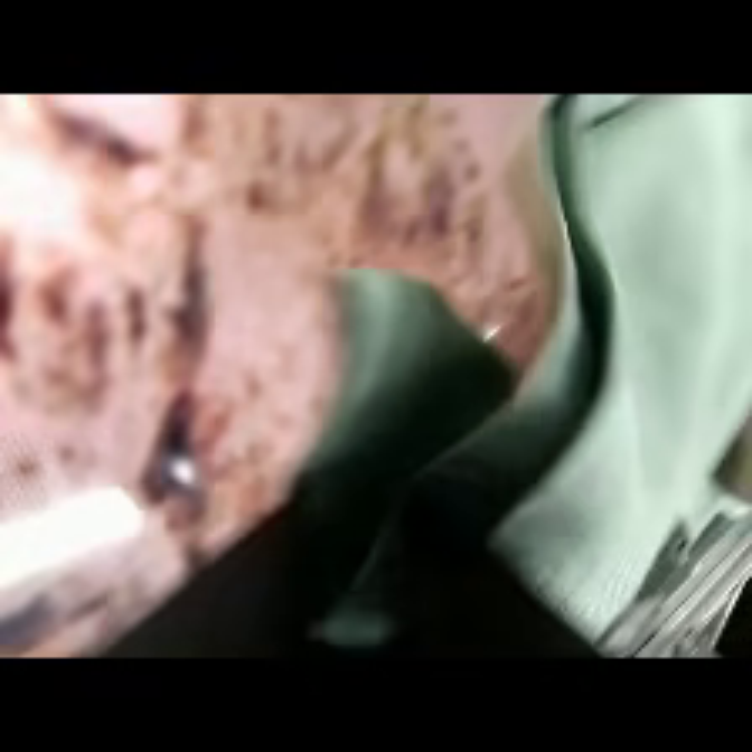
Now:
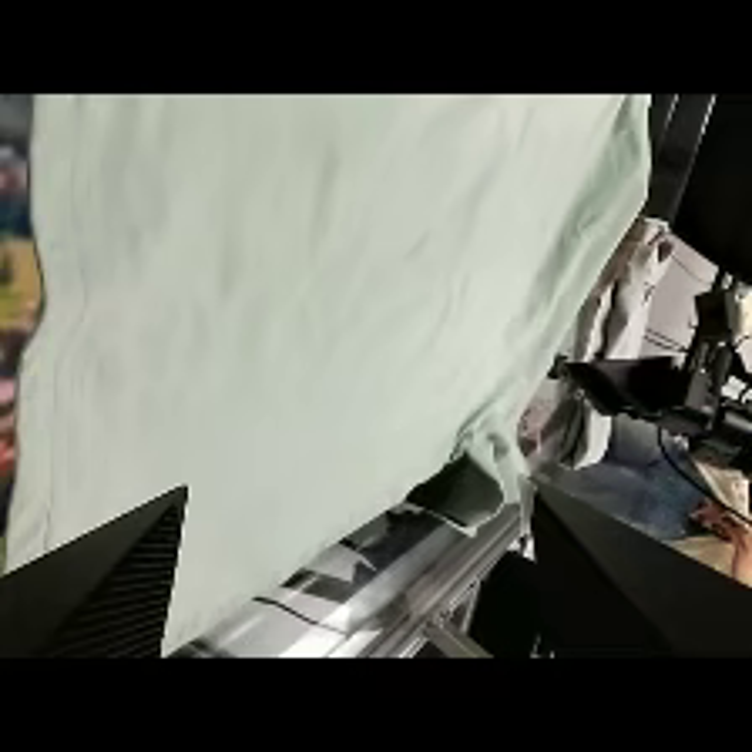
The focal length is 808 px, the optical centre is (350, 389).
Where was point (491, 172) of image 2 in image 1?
out of view
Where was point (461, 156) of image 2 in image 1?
out of view
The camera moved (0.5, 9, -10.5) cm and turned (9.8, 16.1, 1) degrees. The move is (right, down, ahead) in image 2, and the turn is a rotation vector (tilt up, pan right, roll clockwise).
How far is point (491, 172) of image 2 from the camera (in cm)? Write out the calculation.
Match in image 1: out of view, so can't triangulate
Depth by eye ≈ 50.4 cm
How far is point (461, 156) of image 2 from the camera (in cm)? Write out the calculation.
Match in image 1: out of view, so can't triangulate
Depth by eye ≈ 46.0 cm
